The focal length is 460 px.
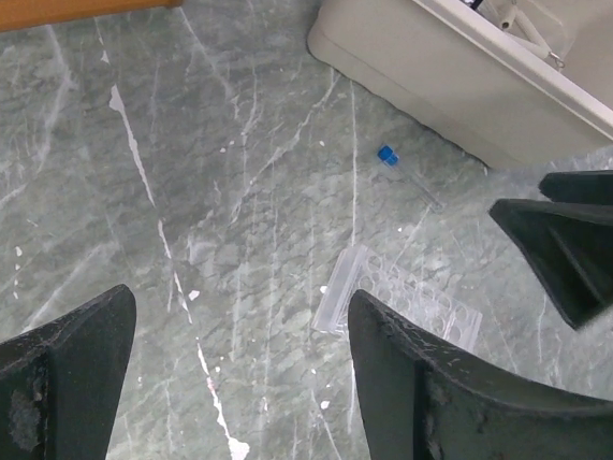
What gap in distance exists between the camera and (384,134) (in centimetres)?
45.7

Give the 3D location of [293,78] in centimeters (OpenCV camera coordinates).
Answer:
(-1.3, -13.7, 42.5)

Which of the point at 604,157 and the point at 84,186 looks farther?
the point at 604,157

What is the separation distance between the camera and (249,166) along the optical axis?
15.43 inches

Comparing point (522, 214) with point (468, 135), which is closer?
point (522, 214)

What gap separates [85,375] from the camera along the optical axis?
10.0cm

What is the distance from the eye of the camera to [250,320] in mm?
369

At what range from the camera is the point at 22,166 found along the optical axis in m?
0.317

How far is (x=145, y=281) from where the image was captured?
13.38 inches

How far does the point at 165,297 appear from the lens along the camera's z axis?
345mm

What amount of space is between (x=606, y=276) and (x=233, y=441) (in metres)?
0.268

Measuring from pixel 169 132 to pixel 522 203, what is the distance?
25.8cm

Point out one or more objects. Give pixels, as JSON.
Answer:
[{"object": "clear rack", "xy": [407, 303]}]

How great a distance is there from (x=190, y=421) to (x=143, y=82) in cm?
26.9

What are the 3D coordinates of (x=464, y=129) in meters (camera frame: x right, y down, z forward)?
(0.146, -0.094, 0.452)

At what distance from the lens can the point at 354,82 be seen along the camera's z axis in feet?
1.485

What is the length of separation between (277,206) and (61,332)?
30.5cm

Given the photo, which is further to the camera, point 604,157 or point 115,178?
point 604,157
